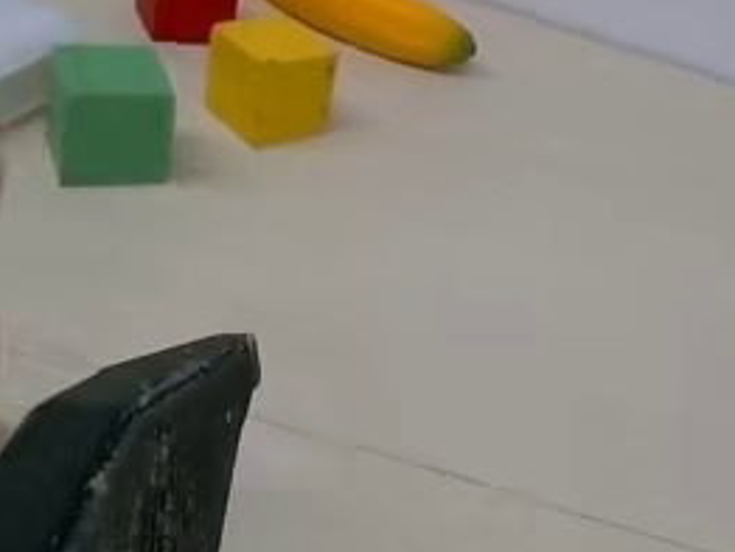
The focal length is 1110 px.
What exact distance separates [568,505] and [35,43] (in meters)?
0.29

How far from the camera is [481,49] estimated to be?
647 mm

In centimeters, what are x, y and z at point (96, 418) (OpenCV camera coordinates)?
(-1.8, 1.0, 7.9)

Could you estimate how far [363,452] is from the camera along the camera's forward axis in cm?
35.5

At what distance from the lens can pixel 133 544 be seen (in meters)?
0.08

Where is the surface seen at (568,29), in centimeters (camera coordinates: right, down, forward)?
(13.1, -16.1, 70.9)

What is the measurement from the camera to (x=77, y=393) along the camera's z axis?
84mm

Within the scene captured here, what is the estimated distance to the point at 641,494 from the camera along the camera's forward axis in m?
0.36

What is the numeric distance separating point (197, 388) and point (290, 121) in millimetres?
416

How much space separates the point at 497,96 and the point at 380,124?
0.09 m

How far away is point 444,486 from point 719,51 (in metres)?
0.45

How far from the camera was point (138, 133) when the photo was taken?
1.437ft

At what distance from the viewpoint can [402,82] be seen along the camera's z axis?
58.3 cm

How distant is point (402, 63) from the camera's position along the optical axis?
60.4cm

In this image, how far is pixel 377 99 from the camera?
22.03 inches

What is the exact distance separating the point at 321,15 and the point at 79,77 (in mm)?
207

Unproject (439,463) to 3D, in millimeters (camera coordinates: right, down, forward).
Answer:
(24, 60, 356)
